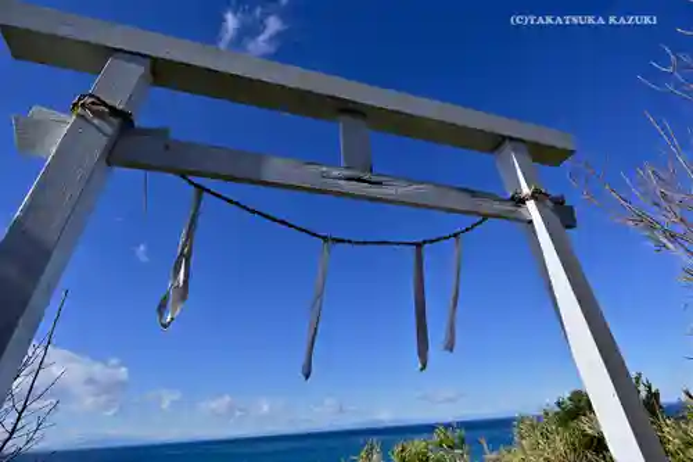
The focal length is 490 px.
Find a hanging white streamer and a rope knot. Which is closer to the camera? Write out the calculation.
Hanging white streamer: at (316, 310), depth ≈ 166.8 cm
Rope knot: at (100, 108), depth ≈ 124.6 cm
Compare the depths: 124.6 < 166.8
Answer: rope knot
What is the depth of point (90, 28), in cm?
135.7
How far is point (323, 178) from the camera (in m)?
1.448
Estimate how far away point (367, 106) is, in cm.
163.9
